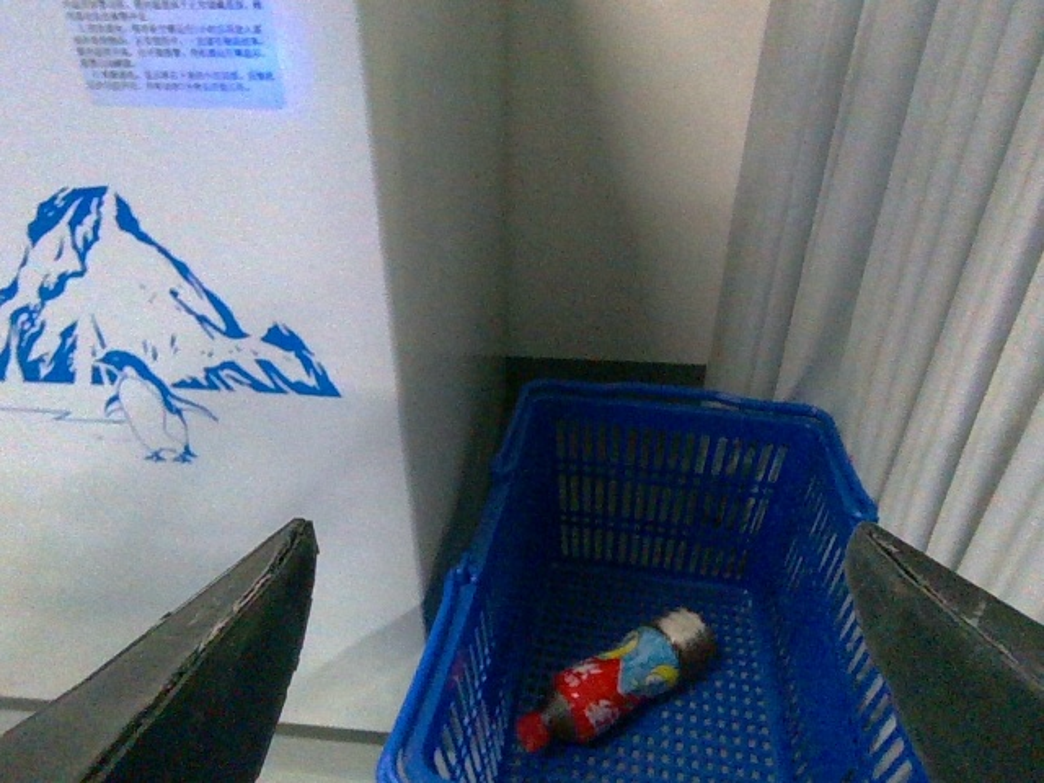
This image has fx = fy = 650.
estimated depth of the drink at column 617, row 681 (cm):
62.2
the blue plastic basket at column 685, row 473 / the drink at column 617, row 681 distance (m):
0.228
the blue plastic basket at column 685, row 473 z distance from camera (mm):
713
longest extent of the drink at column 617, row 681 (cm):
22.1
